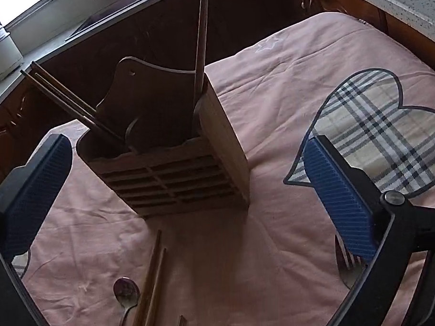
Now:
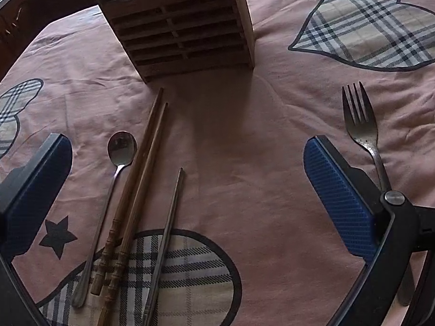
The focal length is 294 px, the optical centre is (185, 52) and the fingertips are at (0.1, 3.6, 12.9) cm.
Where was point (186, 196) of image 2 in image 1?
out of view
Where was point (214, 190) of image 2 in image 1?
out of view
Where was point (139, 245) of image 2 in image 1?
out of view
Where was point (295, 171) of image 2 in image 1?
[285, 321]
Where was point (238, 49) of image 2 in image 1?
[230, 194]
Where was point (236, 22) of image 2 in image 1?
[224, 175]
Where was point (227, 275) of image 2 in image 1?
out of view
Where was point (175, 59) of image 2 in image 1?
[169, 204]
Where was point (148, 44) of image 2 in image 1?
[140, 193]
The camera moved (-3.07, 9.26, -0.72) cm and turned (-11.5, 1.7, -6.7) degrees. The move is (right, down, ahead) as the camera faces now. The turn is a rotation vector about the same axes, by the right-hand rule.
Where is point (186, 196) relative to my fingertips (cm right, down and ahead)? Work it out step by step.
Same point in image 1: out of view, so can't triangulate
Estimated depth ≈ 20.7 cm
Right of the camera ≈ 0.1 cm
Down from the camera ≈ 11.1 cm
Offset = (right, down, depth) − fingertips = (0.1, 11.1, 20.7) − (0.1, 3.6, 12.9) = (0.0, 7.5, 7.8) cm
Between the fingers? no
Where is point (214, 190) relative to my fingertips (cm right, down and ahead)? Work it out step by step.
Same point in image 1: out of view, so can't triangulate
Estimated depth ≈ 20.3 cm
Right of the camera ≈ 2.2 cm
Down from the camera ≈ 10.4 cm
Offset = (right, down, depth) − fingertips = (2.2, 10.4, 20.3) − (0.1, 3.6, 12.9) = (2.1, 6.8, 7.4) cm
Between the fingers? no
